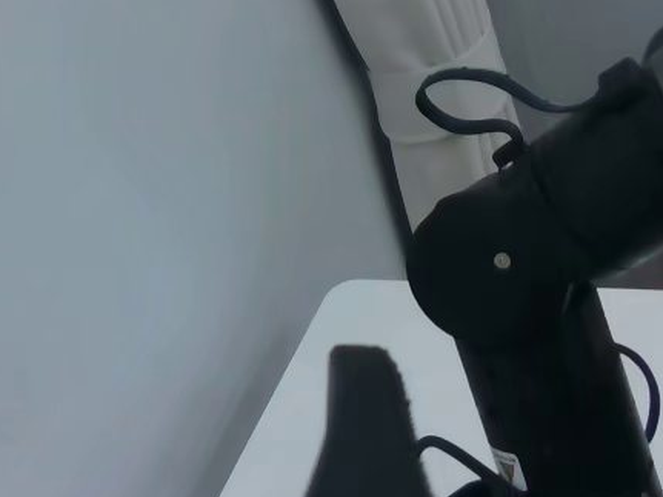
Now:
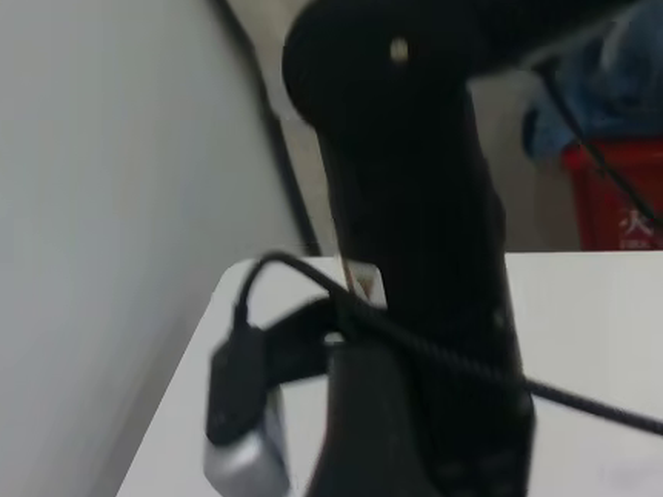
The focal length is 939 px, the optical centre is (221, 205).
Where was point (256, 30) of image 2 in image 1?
[369, 54]
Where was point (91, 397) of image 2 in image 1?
[193, 408]
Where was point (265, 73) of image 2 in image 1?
[377, 95]
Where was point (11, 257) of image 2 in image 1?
[124, 265]
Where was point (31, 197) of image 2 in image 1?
[145, 207]
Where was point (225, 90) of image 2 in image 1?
[335, 107]
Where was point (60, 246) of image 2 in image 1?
[170, 257]
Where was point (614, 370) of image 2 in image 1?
out of view
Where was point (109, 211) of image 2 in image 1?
[218, 224]
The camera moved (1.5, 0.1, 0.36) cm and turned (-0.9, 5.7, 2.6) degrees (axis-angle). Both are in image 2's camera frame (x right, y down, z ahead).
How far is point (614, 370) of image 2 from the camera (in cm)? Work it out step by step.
Match in image 1: out of view, so can't triangulate
Depth by eye ≈ 70.0 cm
